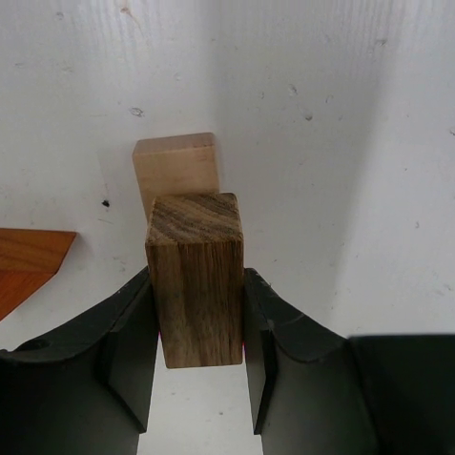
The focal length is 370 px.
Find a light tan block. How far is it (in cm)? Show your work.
Position in the image: (175, 165)
Edge pixels: (137, 182), (217, 166)
Apparent span = sqrt((217 - 137)^2 + (182 - 166)^2) = 82 px
Real span: about 2.9 cm
Depth = focal length * real span / apparent span = 370 * 2.9 / 82 = 13.1 cm
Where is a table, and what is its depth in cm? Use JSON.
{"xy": [383, 143], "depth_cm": 14.6}
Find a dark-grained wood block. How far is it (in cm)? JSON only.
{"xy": [195, 258], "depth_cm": 11.1}
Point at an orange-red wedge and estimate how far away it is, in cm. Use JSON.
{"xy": [3, 272], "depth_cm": 13.8}
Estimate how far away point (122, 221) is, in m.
0.161
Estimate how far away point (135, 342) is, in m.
0.099
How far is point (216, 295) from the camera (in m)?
0.119
